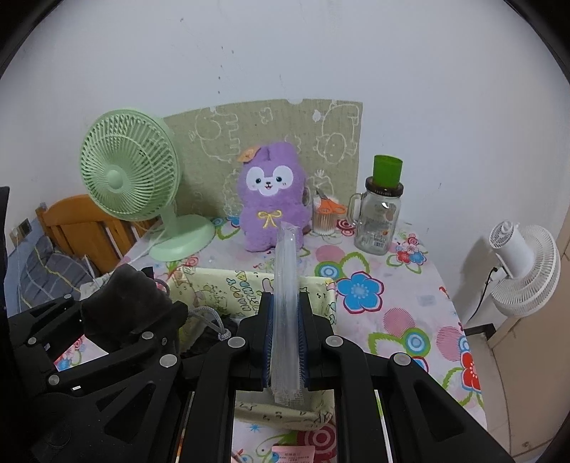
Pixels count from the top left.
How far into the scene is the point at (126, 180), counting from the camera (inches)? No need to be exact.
11 in.
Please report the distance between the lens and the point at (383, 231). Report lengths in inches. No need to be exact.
15 in.
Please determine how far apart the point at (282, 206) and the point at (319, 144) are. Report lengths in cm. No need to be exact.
17 cm.
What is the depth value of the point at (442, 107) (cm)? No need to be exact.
33 cm.
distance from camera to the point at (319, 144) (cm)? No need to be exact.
44 cm.
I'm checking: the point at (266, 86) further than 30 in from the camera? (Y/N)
N.
